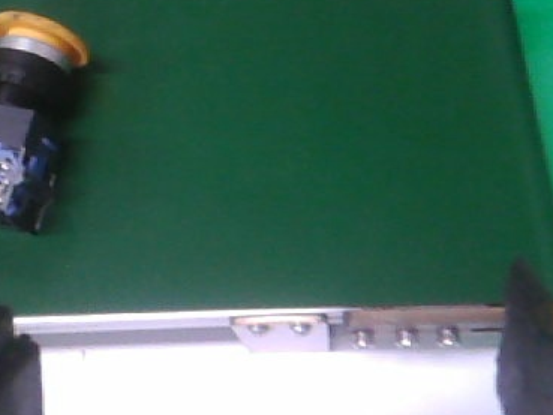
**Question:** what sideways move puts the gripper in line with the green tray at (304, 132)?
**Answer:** 0.7 in to the right

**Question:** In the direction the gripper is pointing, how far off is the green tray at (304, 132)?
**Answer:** 6.5 in

